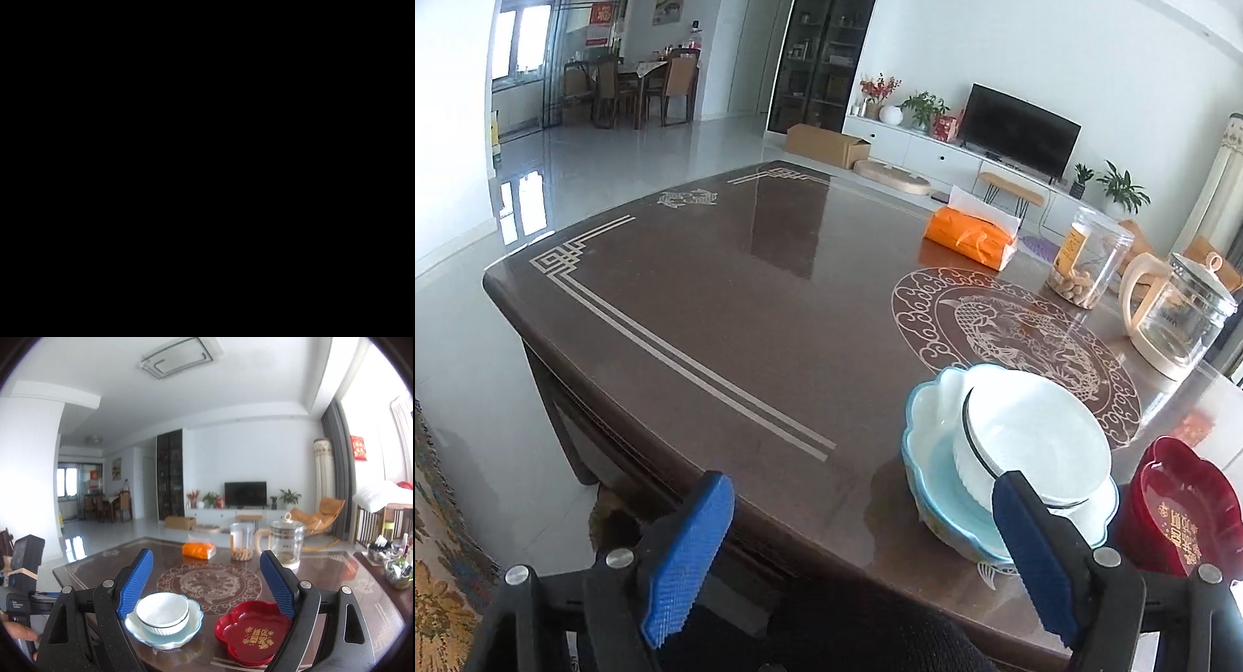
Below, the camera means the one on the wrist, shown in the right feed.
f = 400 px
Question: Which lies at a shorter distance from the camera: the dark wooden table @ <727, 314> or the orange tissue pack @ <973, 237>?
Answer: The dark wooden table is nearer the lens.

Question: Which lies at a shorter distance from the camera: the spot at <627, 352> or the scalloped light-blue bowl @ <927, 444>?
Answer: The scalloped light-blue bowl @ <927, 444> is nearer the lens.

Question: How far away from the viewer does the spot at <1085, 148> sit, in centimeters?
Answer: It's about 226.7 centimeters away.

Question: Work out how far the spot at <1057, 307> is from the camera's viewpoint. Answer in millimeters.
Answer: Depth: 571 millimeters.

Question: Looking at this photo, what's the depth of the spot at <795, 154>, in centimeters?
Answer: Close to 301.1 centimeters.

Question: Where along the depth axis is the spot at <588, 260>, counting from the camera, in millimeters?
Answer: Maybe 439 millimeters.

